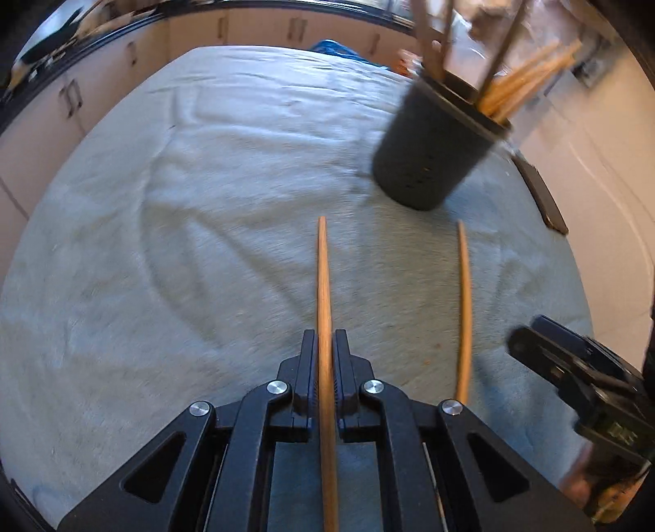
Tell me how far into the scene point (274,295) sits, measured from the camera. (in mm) Approx. 136 mm.
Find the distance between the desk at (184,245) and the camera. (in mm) Approx. 135 mm.
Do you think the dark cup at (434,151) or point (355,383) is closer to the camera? Point (355,383).
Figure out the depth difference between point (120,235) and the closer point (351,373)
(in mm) Approx. 37 mm.
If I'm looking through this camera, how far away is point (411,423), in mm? Approx. 61 mm.
